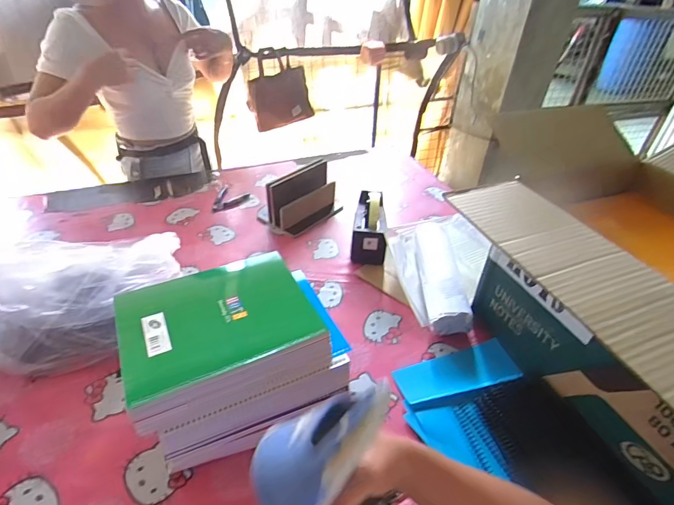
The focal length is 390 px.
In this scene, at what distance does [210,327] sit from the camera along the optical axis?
676 mm

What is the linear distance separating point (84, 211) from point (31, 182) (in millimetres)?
771

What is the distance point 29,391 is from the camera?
615 mm

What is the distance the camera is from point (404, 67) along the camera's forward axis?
2.023 meters

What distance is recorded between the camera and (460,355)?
0.706 m

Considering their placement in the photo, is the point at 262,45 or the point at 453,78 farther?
the point at 453,78

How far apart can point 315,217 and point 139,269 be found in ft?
1.640

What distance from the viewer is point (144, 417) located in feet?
1.458

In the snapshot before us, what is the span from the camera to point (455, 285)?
769 millimetres

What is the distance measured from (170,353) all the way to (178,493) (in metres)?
0.213

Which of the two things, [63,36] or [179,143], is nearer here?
[63,36]

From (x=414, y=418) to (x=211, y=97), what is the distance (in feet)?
5.054

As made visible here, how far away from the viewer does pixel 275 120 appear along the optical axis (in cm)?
172.6

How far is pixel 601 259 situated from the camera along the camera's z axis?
1.625 ft

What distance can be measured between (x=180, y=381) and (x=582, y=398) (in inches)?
24.42

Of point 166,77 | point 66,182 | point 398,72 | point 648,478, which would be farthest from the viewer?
point 398,72

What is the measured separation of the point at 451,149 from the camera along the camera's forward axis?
2.305 meters

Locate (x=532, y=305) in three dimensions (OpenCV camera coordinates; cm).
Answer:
(30.9, 8.4, 61.9)

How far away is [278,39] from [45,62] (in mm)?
951

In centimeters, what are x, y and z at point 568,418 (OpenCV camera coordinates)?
(34.5, 24.9, 58.4)

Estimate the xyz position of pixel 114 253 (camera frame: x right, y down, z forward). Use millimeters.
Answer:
(-344, 2, 604)

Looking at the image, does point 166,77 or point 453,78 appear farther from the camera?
point 453,78

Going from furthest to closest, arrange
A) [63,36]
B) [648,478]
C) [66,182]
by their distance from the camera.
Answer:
1. [66,182]
2. [63,36]
3. [648,478]
